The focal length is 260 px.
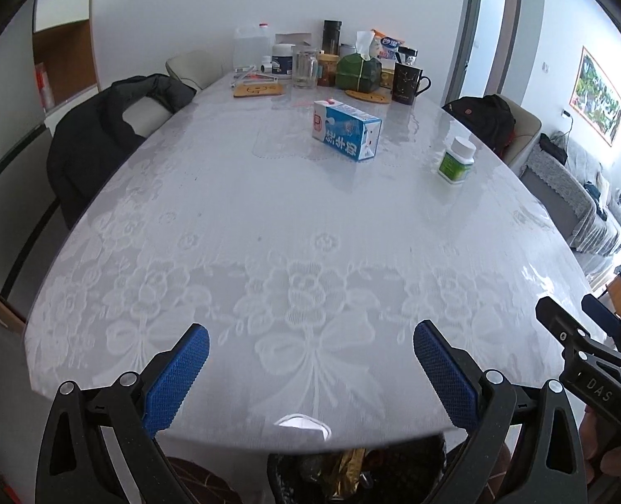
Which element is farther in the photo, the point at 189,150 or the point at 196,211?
the point at 189,150

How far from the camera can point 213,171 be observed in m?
0.312

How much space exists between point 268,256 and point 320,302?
0.208 feet

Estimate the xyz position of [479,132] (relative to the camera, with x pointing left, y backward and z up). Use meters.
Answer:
(-0.669, -0.765, 0.479)

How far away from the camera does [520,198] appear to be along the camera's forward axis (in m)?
0.351

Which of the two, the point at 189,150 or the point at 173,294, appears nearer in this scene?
the point at 173,294

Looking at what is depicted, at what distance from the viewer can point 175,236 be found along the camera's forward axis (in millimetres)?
233

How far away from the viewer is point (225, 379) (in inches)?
5.94

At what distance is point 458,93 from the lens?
2255 millimetres

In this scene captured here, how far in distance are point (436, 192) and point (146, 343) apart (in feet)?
1.228

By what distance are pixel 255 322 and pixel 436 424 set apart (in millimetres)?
156

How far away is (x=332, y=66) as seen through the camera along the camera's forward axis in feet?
2.032

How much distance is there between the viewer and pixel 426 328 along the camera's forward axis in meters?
0.099

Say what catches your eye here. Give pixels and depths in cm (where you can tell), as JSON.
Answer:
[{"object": "blue-and-white carton", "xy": [348, 130], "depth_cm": 32.8}, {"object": "white-capped green-labelled bottle", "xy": [456, 160], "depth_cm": 31.2}, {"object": "table", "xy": [312, 217], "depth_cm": 26.2}, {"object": "gold foil wrapper", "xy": [352, 461]}, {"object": "black mug", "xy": [408, 83], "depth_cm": 57.6}]

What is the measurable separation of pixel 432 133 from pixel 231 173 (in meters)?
0.447

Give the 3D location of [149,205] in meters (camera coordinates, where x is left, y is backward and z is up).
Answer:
(0.197, -0.264, 0.059)

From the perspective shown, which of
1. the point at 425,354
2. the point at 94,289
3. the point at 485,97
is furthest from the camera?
the point at 485,97

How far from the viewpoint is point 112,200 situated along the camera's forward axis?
0.883ft
